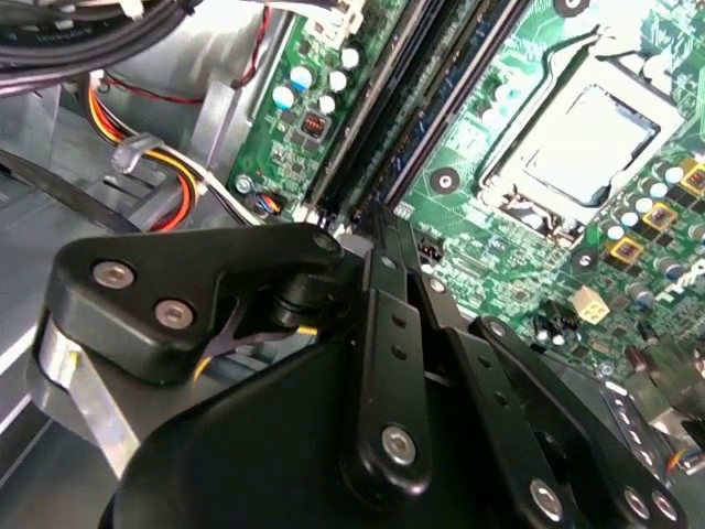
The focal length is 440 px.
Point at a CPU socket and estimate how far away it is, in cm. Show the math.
Pixel: (596, 120)
Opposite edges: (524, 105), (634, 174)
Size in pixels = √((634 − 524)² + (174 − 105)²) = 130 px
Real size ≈ 5.2 cm
Distance = focal length × real size / size in pixels = 440 × 5.2 / 130 = 17.6 cm
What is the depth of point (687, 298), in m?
0.203
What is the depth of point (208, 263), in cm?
8.9
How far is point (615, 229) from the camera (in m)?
0.180
